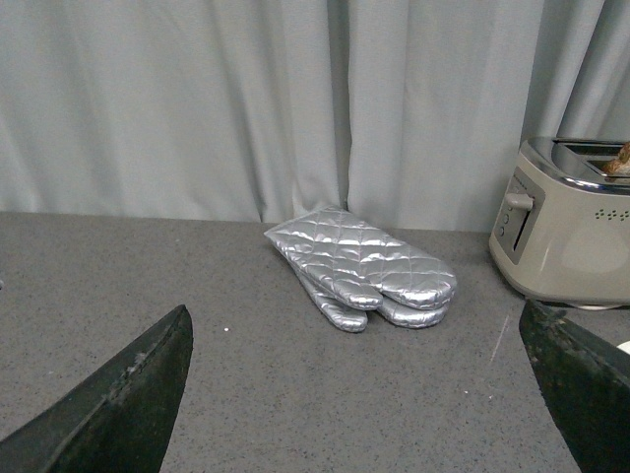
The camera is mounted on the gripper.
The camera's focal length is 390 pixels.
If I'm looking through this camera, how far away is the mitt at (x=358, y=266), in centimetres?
55.8
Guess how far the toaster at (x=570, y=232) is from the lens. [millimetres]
473
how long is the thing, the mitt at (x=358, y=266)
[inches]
11.2
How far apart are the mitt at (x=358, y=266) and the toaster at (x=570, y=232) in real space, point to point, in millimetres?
266
